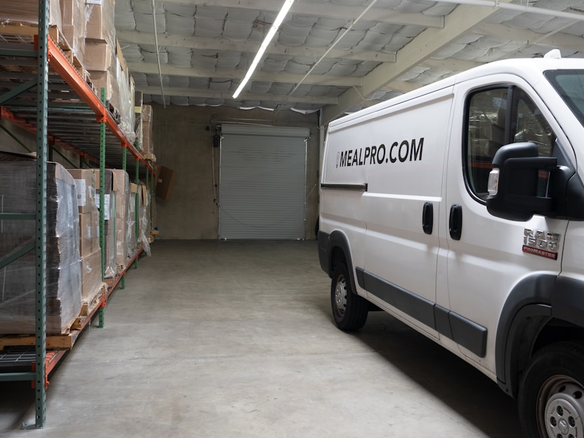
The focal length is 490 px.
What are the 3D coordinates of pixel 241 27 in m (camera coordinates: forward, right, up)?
(8.56, -0.88, 3.32)

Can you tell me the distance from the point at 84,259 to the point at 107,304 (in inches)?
96.3

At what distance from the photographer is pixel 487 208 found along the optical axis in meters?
2.37

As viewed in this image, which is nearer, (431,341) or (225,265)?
(431,341)

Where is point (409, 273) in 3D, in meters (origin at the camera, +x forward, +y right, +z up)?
(3.56, 0.85, -0.39)

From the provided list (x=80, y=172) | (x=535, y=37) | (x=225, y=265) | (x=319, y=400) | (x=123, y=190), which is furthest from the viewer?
(x=225, y=265)

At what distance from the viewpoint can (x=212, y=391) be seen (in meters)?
3.53

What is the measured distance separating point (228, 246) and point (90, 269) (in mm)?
9374

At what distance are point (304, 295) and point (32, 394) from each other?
13.9 feet

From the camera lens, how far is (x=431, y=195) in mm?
3291

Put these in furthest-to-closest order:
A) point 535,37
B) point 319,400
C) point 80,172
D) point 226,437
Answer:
point 535,37
point 80,172
point 319,400
point 226,437

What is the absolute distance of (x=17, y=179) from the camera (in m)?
2.95

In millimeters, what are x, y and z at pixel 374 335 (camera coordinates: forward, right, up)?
(5038, 848, -1196)

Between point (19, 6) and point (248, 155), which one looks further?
point (248, 155)

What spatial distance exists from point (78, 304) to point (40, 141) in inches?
51.2

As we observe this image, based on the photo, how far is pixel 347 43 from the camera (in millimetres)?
9185

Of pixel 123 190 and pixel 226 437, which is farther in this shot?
pixel 123 190

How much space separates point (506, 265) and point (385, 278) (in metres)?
1.51

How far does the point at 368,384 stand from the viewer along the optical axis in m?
3.70

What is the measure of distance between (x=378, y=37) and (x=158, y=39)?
12.9 ft

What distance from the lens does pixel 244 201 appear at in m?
15.6

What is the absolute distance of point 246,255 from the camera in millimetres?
11739

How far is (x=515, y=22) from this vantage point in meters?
7.59
